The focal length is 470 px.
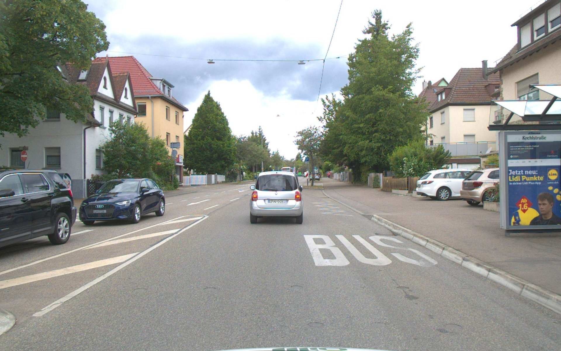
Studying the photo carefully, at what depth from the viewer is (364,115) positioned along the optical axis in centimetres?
4203

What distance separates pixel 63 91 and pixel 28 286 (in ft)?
79.2

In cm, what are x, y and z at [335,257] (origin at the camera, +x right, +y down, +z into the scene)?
(94, 150, 872)

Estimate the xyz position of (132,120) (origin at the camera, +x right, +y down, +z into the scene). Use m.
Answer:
(-13.55, -4.37, 41.99)

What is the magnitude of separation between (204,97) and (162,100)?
16795mm

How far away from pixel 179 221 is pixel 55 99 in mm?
17671

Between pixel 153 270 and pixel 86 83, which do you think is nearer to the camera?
pixel 153 270

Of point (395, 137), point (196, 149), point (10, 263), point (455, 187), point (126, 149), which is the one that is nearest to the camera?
point (10, 263)

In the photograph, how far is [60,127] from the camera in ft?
108

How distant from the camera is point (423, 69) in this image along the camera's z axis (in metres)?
40.7

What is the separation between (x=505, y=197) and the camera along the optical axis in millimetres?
10113

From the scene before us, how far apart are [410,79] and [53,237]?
35.3 meters

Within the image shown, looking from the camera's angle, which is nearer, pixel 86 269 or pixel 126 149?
pixel 86 269

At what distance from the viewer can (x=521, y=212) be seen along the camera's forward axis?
1009cm

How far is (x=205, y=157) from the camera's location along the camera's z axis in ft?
211

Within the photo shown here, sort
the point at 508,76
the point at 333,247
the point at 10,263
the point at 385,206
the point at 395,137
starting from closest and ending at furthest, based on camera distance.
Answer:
the point at 10,263 < the point at 333,247 < the point at 385,206 < the point at 508,76 < the point at 395,137

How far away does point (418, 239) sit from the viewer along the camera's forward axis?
35.3ft

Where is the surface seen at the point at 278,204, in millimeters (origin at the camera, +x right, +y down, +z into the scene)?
(-193, 890, 13892)

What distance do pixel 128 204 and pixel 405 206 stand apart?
37.7 ft

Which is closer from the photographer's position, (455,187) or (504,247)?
(504,247)

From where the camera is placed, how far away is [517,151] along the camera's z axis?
33.1 feet

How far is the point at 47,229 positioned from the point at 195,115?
190 ft

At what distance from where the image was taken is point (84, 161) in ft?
108
